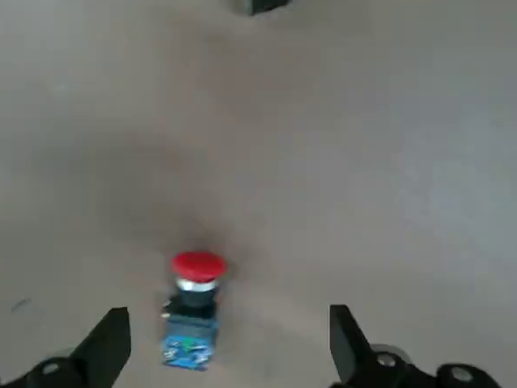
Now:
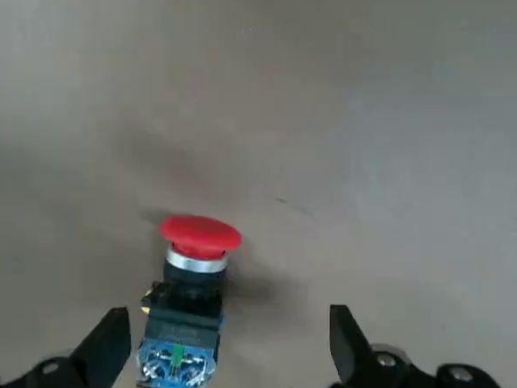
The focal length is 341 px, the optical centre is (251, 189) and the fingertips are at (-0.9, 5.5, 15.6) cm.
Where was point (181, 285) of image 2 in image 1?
[186, 299]
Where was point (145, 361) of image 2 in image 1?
[165, 348]
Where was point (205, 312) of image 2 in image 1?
[204, 315]
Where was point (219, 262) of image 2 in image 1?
[211, 283]
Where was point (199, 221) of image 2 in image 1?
[196, 257]
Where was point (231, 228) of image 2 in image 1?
[218, 259]
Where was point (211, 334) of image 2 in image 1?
[209, 329]
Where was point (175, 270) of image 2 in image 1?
[182, 290]
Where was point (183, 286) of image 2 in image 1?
[188, 300]
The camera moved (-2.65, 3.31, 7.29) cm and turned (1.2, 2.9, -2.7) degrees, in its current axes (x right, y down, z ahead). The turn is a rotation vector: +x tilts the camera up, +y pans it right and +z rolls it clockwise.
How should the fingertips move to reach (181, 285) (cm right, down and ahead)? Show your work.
Same point in image 1: (186, 299)
Lens distortion: small
Without the rotation = (186, 299) rotated by (-1.2, -2.9, 2.7) degrees = (162, 305)
Parallax in y = 305 - 285 = 20 px
Pixels from centre = 305 - 189 = 116 px
Depth = (focal length × move down - pixels from centre × move ahead) / parallax = (341 × 3.31 - 116 × 7.29) / 20 = (1128.71 - 845.64) / 20 = 283.07 / 20 = 14.2 cm
Right of the camera = (x - centre x) × depth / focal length = (181 - 251) × 14.2 / 341 = -2.9 cm
Down from the camera = (y - centre y) × depth / focal length = (285 - 189) × 14.2 / 341 = 4.0 cm
Offset = (right, down, depth) - fingertips = (-2.9, 4.0, 14.2) - (-0.9, 5.5, 15.6) = (-2.0, -1.5, -1.4) cm
Would closing now pinch that exact spot? maybe
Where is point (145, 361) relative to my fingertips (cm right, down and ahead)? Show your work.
Same point in image 1: (165, 348)
Lens distortion: small
Without the rotation = (165, 348) rotated by (-1.2, -2.9, 2.7) degrees = (138, 354)
Parallax in x = 138 - 145 = -7 px, too small to triangulate
Depth ≈ 14.2 cm
Right of the camera = (x - centre x) × depth / focal length = (145 - 251) × 14.2 / 341 = -4.4 cm
Down from the camera = (y - centre y) × depth / focal length = (361 - 189) × 14.2 / 341 = 7.2 cm
Offset = (right, down, depth) - fingertips = (-4.4, 7.2, 14.2) - (-0.9, 5.5, 15.6) = (-3.5, 1.7, -1.4) cm
Would closing now pinch that exact spot? maybe
